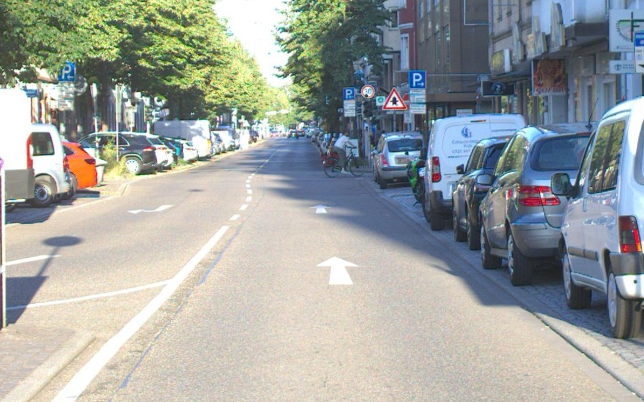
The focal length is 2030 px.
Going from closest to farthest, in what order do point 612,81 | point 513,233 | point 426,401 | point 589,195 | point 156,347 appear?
point 426,401, point 156,347, point 589,195, point 513,233, point 612,81

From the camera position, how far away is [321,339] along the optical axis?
15.5 meters

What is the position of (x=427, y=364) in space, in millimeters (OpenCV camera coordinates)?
(731, 1118, 13961)

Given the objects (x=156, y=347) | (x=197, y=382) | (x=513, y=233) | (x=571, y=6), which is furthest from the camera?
(x=571, y=6)

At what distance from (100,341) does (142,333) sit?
3.72 ft

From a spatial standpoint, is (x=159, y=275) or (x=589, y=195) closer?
(x=589, y=195)

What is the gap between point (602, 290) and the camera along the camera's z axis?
1704 centimetres

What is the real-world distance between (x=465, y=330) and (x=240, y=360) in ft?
9.74

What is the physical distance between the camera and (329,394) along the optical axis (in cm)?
1217

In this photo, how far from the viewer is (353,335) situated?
51.8 feet

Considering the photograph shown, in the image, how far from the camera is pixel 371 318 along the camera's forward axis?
56.7 ft

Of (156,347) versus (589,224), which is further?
(589,224)

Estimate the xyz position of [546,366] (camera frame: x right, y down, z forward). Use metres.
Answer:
(1.53, 1.12, 13.80)

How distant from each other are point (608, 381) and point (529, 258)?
280 inches

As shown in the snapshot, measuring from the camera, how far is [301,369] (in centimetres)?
1348

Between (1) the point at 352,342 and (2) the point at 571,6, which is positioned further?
(2) the point at 571,6

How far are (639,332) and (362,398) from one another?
11.3 ft

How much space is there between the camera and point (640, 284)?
565 inches

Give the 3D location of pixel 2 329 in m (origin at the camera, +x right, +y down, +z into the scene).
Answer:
(-2.42, 0.97, 15.37)

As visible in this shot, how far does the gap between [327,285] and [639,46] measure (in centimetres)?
1783

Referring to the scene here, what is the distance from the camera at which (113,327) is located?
16.1 metres

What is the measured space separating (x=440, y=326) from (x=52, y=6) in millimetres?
35333

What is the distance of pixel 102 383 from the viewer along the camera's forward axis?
40.8ft
